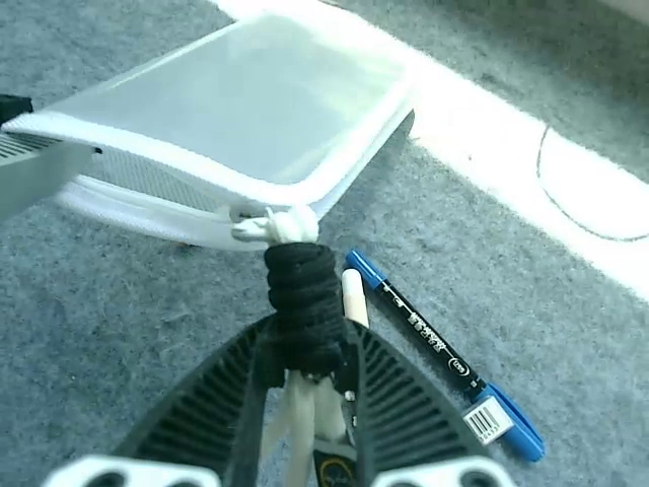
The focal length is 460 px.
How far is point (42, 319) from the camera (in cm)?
23.8
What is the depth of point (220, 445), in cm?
8.4
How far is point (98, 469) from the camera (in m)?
0.070
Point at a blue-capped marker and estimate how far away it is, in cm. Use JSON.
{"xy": [523, 438], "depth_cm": 22.1}
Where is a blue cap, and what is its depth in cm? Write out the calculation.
Position in the image: (357, 261)
Edge pixels: (348, 252), (380, 284)
Span in pixels = sqrt((380 - 348)**2 + (284 - 252)**2) = 45 px
True span ~ 2.5 cm
Depth = focal length * true span / span in pixels = 460 * 2.5 / 45 = 25.6 cm
